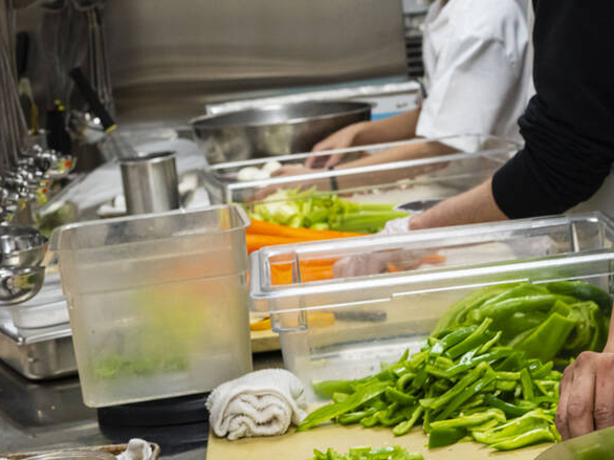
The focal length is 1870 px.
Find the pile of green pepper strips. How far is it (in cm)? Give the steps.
Position in the image: (481, 369)
Edges: (300, 430), (607, 316)
Apparent span = sqrt((607 - 300)^2 + (430 - 316)^2) = 327 px
Physical span ≈ 36.1 cm
Distance = focal length * physical span / apparent span = 1870 * 36.1 / 327 = 206.4 cm
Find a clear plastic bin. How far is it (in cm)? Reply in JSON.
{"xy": [412, 284], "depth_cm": 216.1}
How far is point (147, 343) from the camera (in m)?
2.122
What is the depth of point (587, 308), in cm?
212.4
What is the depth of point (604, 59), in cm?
230.1
